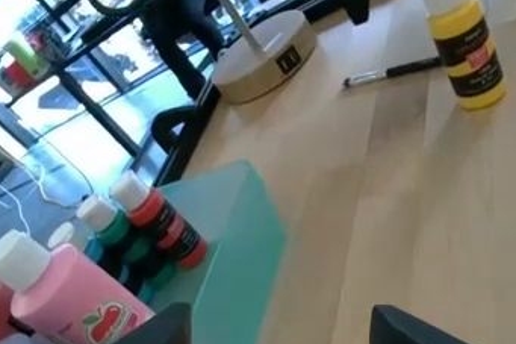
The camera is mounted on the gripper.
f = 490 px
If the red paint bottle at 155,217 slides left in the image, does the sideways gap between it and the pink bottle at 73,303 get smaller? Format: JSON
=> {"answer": "yes"}
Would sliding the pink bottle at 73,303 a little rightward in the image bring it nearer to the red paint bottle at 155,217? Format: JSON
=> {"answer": "yes"}
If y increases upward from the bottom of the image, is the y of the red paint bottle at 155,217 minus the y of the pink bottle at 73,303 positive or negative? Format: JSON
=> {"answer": "positive"}
